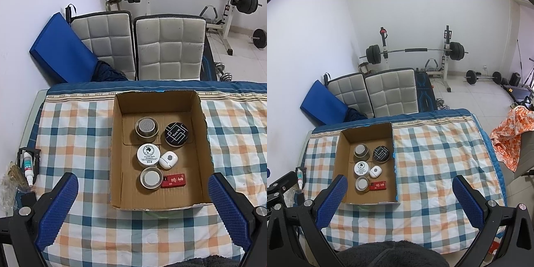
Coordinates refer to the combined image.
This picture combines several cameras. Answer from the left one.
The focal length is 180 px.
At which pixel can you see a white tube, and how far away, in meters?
[28,164], 0.556 meters

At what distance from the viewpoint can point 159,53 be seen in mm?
953

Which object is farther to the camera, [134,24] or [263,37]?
[263,37]

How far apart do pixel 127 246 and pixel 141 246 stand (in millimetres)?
39

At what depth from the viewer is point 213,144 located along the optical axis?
1.824 ft

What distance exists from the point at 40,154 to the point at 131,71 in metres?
0.820

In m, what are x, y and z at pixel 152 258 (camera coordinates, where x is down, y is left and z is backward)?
(0.350, -0.048, -0.410)

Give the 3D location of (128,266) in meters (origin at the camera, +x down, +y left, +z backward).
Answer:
(0.378, 0.020, -0.403)

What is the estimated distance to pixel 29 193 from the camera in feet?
1.731

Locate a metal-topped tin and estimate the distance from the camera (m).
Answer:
(147, 127), 0.539 m

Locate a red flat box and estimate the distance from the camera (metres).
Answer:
(173, 180), 0.503 metres

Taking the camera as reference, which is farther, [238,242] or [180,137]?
[180,137]

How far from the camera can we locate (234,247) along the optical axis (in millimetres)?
387

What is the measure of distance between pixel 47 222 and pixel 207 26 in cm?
256.6

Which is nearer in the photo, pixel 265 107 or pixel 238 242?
pixel 238 242

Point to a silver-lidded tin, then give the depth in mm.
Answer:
[151,178], 496 mm

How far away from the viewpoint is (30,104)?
28.22 inches

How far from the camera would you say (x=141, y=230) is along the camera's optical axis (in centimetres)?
45.6

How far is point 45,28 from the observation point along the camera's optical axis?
696 millimetres

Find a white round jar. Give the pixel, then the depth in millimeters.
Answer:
[148,154], 522 millimeters

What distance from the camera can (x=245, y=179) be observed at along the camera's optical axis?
19.22 inches

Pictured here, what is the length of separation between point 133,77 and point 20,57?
759mm

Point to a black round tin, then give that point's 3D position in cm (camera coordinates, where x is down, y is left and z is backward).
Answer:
[175, 133], at (0.2, -13.3, -55.0)
